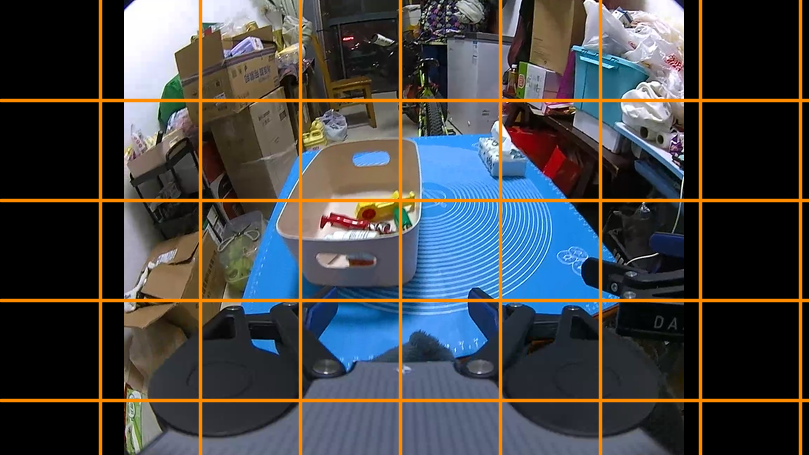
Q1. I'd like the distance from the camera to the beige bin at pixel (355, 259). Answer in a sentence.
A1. I'd say 348 millimetres.

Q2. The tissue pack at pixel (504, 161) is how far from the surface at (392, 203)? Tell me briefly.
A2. 303 millimetres

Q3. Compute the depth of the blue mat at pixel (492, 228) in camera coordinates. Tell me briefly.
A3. 477 millimetres from the camera.

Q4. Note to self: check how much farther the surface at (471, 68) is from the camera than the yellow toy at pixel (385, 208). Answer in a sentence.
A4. That's about 1004 millimetres.

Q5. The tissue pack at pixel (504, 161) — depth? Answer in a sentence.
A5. It's roughly 583 millimetres from the lens.

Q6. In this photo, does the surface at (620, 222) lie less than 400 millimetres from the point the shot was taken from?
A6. no

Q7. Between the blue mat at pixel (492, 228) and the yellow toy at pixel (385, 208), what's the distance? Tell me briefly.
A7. roughly 206 millimetres

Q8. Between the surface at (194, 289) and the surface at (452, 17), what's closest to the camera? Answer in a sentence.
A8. The nearer one is the surface at (194, 289).

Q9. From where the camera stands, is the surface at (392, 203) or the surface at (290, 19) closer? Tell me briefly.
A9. The surface at (392, 203), by the look of it.

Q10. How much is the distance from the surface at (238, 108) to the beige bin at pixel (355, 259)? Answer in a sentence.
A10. I'd say 892 millimetres.

